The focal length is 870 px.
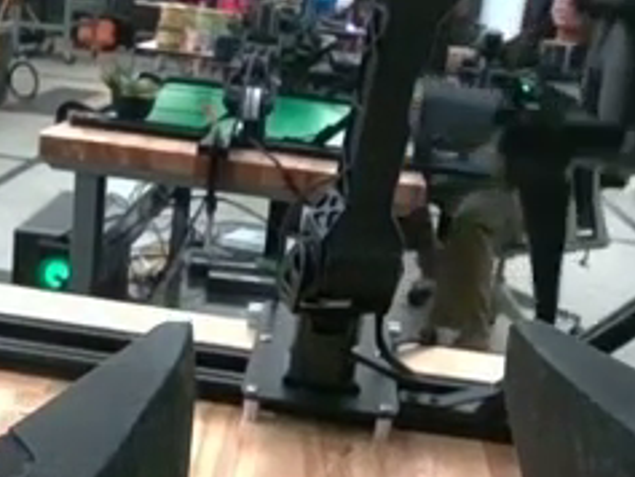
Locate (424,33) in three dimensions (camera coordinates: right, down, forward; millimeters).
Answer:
(73, -140, 593)

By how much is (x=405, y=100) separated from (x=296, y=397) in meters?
0.26

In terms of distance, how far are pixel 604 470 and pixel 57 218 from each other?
2374 millimetres

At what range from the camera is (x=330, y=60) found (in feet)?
6.71

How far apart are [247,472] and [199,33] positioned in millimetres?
1734

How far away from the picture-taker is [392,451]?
683 millimetres

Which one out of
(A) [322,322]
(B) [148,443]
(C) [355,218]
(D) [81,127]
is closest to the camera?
(B) [148,443]

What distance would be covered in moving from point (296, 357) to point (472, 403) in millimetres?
151

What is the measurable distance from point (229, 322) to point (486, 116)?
1.796 ft

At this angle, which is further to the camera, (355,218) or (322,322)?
(322,322)

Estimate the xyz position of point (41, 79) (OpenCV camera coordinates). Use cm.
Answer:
(-186.1, -107.4, 573.3)

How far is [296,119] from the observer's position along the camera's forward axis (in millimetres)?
1909

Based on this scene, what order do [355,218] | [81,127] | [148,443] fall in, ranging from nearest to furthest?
1. [148,443]
2. [355,218]
3. [81,127]

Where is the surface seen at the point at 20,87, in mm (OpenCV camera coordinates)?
(-2006, -1021, 5732)

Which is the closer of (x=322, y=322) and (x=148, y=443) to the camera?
(x=148, y=443)

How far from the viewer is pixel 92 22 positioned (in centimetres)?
549.3

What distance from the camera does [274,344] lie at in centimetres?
78.3

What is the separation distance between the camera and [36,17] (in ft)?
18.17

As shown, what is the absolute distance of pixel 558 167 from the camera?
0.34 meters

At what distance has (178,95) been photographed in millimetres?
2020

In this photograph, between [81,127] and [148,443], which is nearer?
[148,443]

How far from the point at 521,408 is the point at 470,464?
23.87 inches

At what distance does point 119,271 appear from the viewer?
7.158ft
